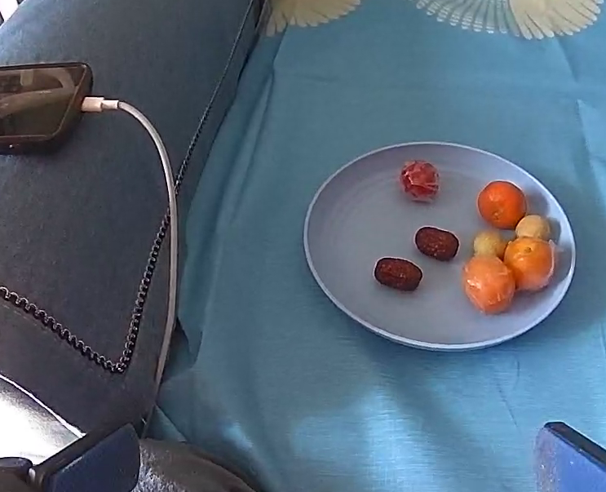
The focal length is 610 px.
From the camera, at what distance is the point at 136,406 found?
352 mm

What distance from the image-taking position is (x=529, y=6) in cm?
66.7

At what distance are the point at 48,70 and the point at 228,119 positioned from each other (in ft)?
0.74

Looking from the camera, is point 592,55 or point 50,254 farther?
point 592,55

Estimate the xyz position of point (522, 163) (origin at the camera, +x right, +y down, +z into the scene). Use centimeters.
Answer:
(19.2, -7.4, 50.7)

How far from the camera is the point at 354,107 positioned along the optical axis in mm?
563

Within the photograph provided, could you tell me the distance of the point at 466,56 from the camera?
61.4 cm

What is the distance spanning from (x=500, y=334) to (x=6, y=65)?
394mm

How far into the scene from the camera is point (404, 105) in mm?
564

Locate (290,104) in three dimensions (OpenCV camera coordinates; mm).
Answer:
(-12, -134, 566)

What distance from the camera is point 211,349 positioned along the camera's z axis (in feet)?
1.28

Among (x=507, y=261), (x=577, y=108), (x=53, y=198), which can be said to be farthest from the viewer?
(x=577, y=108)

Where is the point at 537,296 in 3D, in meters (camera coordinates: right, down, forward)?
(0.162, 0.034, 0.399)

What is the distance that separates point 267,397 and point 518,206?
0.23m

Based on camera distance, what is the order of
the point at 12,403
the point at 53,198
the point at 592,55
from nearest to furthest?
the point at 12,403
the point at 53,198
the point at 592,55

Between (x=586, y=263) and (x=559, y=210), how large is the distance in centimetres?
4.6

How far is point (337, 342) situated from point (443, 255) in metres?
0.10

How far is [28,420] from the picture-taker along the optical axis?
31.4cm

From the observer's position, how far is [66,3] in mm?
444

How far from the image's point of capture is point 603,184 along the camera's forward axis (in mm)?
481

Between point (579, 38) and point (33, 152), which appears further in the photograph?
point (579, 38)
